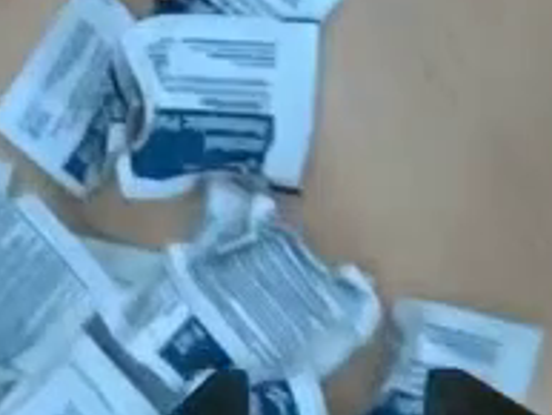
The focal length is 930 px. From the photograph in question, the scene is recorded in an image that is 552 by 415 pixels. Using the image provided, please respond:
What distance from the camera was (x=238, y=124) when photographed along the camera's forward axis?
241 mm

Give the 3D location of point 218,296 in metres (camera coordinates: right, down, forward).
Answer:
(-0.015, 0.023, 0.236)

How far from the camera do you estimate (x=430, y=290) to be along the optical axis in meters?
0.236

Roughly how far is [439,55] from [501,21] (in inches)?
0.66

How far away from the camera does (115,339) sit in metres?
0.242

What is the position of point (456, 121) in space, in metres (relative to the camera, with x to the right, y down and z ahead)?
(0.044, -0.021, 0.234)

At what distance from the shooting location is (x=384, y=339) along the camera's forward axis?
0.234 meters

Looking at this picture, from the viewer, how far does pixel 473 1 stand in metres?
0.231

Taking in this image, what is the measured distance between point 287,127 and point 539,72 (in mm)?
63

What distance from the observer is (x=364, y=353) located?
236mm

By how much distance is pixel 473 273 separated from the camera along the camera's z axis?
9.23 inches

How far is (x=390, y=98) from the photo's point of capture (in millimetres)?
236

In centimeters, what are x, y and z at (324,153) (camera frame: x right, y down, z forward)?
(1.2, -1.3, 24.0)

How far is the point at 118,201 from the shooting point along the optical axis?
0.820ft

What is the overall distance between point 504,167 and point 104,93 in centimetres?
10.5
